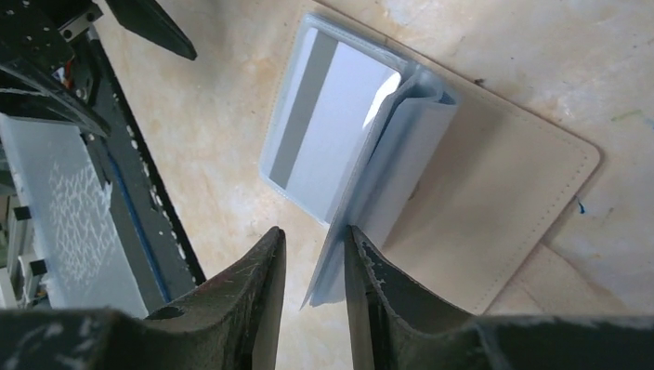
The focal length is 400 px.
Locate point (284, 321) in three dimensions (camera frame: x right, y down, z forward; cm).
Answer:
(-2.9, 9.3, 27.5)

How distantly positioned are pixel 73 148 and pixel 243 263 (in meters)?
0.537

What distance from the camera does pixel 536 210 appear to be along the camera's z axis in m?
0.153

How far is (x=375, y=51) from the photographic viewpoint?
0.172m

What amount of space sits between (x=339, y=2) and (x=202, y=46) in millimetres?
135

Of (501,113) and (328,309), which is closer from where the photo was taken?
(501,113)

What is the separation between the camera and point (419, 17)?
0.174m

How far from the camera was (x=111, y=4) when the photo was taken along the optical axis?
0.258 metres

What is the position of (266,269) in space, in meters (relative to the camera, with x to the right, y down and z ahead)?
(-0.015, 0.021, 0.102)

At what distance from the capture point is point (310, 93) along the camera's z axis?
200mm

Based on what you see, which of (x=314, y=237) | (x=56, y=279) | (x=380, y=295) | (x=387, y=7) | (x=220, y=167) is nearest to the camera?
(x=380, y=295)

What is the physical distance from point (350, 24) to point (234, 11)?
0.103m

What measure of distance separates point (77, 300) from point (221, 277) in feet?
2.183

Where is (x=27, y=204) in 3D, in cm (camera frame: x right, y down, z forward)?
(-59.9, 4.0, 79.3)

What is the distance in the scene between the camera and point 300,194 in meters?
0.217

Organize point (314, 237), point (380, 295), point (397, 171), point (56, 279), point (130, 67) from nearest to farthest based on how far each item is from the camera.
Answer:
point (380, 295), point (397, 171), point (314, 237), point (130, 67), point (56, 279)

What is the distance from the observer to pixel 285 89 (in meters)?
0.212

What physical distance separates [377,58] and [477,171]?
6.4 cm

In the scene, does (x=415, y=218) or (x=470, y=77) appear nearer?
(x=470, y=77)

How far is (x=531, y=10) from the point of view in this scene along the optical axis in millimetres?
144

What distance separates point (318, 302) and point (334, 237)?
0.110 feet

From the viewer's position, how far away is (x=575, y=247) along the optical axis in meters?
0.146

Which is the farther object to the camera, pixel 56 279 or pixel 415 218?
pixel 56 279
